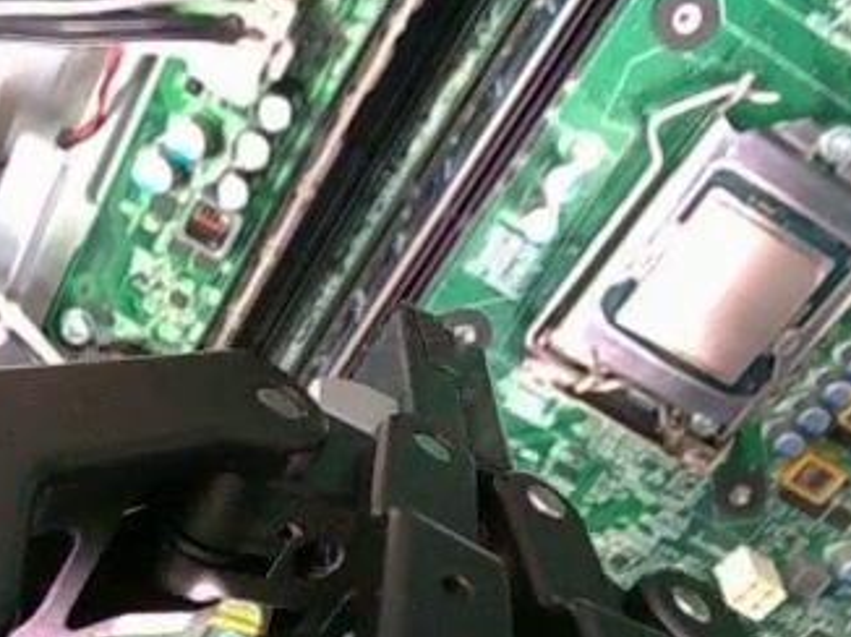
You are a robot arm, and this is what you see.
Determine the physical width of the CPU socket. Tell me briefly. Roughly 6.5 centimeters.
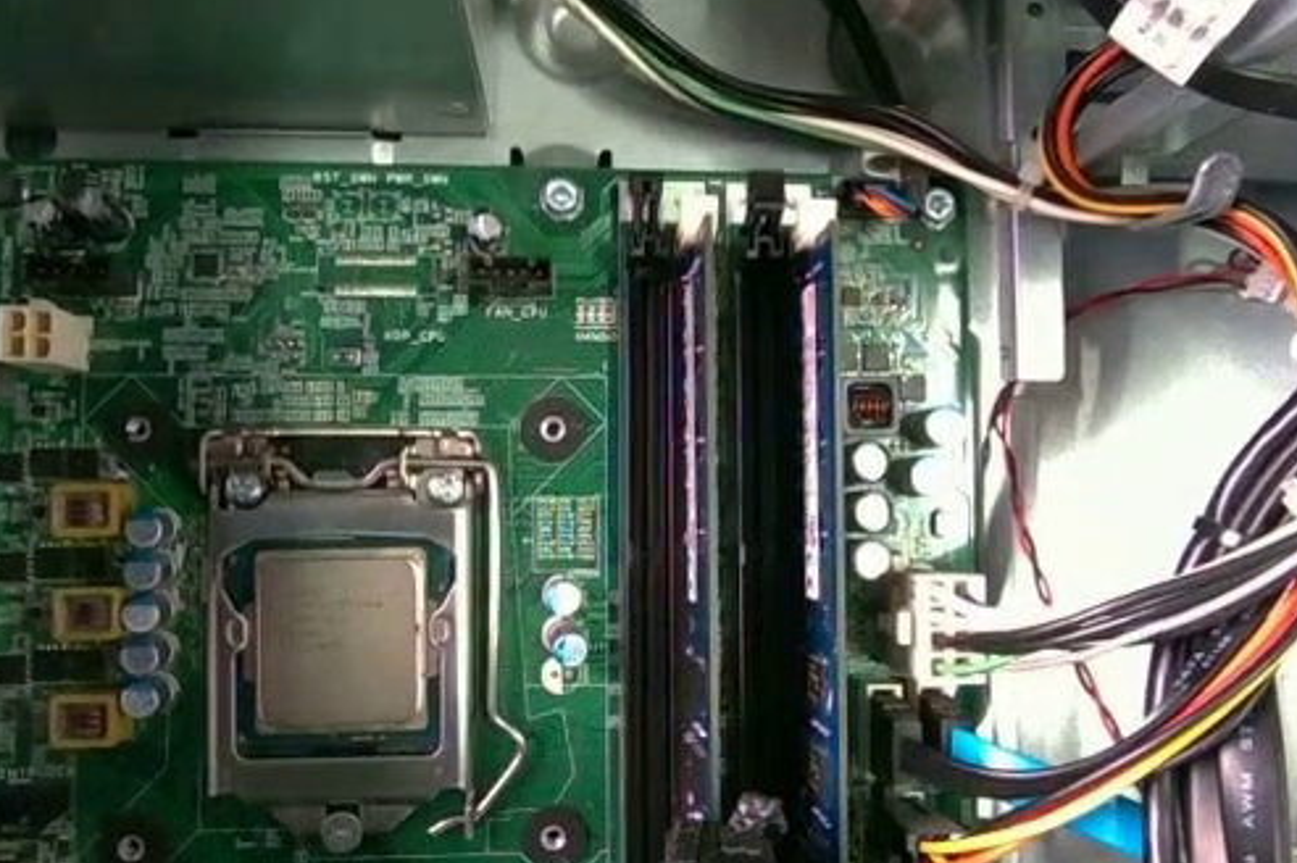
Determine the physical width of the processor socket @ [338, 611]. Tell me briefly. Roughly 3.0 centimeters.
